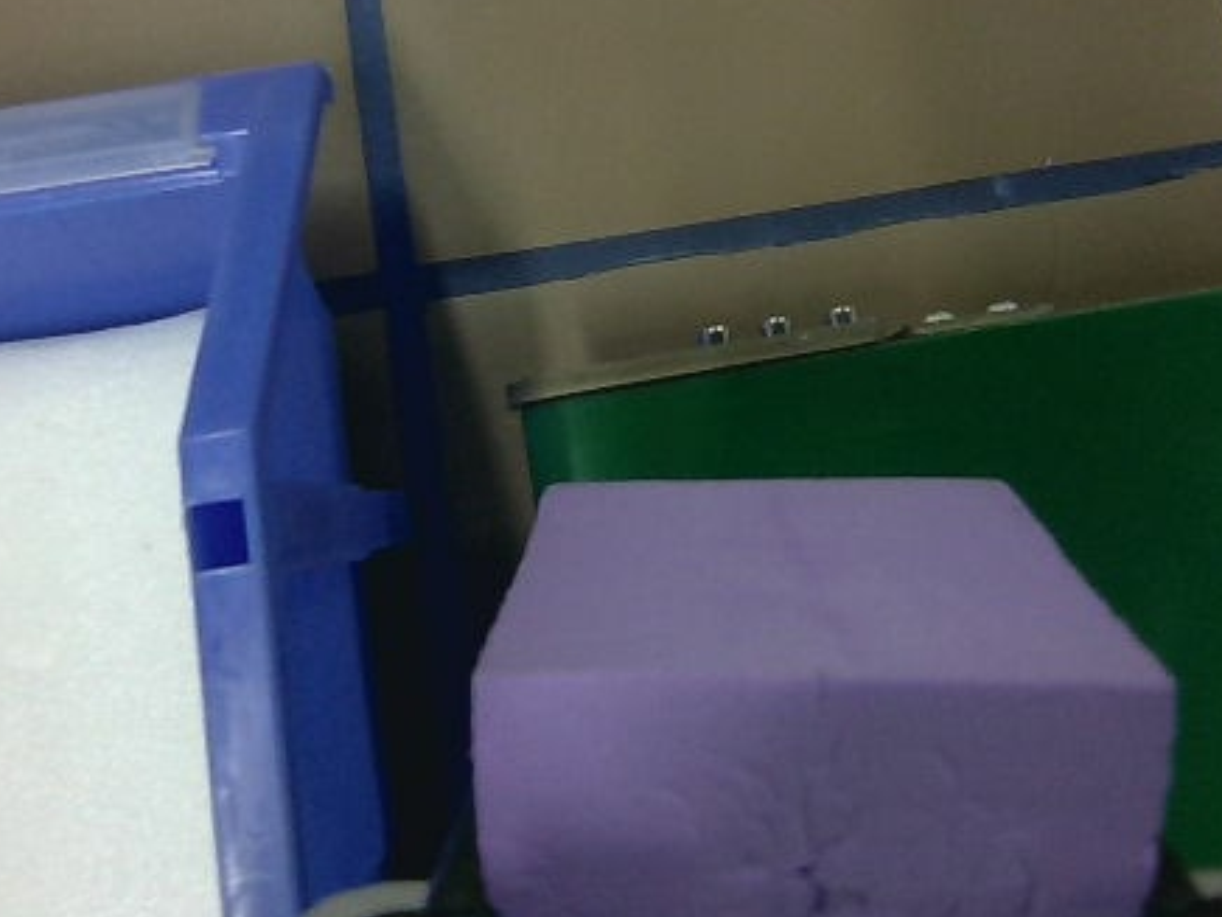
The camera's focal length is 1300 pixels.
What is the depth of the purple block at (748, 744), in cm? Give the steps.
Physical span ~ 6.1 cm
Endpoints: (472, 744), (1172, 744)
Apparent span = 1172 - 472 = 700 px
Distance = focal length * physical span / apparent span = 1300 * 6.1 / 700 = 11.3 cm
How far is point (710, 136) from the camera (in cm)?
32.0
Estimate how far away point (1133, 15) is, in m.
0.329
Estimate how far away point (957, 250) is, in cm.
32.5
